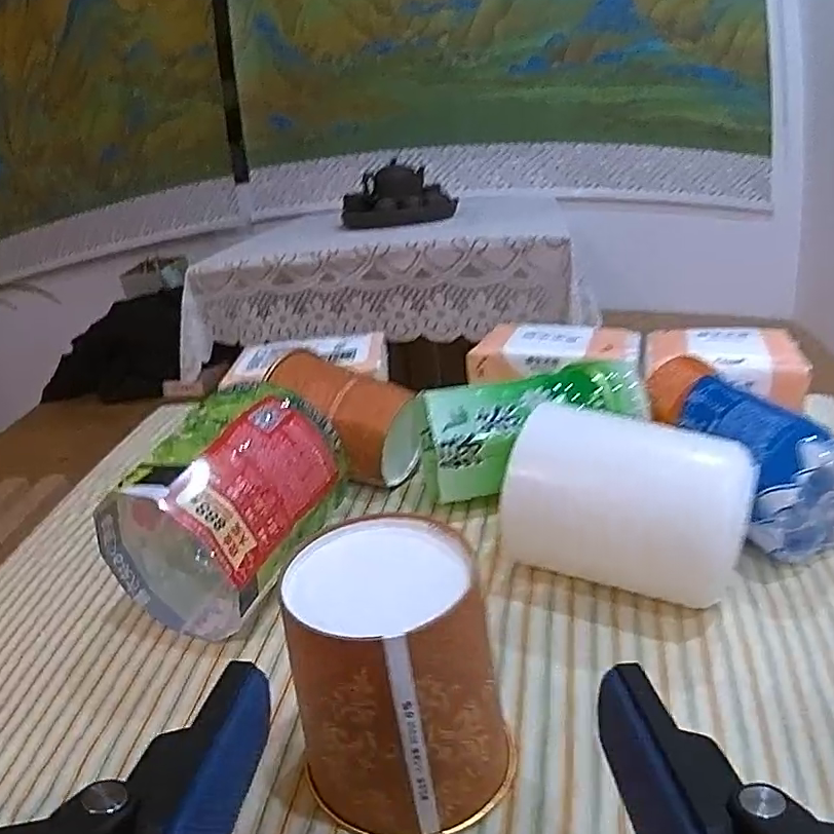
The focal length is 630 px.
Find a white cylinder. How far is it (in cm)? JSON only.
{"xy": [642, 506], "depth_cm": 23.3}
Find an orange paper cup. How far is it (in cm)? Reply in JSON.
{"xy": [408, 744], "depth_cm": 15.9}
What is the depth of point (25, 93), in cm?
142.9
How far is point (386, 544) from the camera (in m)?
0.178
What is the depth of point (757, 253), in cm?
153.4
